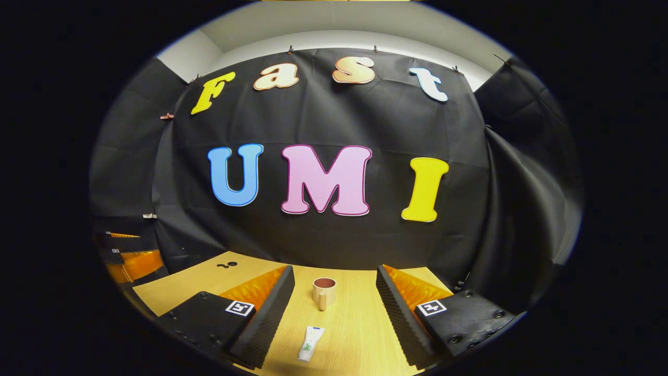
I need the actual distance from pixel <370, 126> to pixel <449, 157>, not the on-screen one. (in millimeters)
394
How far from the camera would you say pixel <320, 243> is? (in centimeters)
71.0
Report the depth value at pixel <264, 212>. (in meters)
0.698
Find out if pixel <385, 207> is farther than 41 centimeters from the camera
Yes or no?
Yes
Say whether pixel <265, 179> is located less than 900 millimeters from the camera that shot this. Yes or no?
Yes
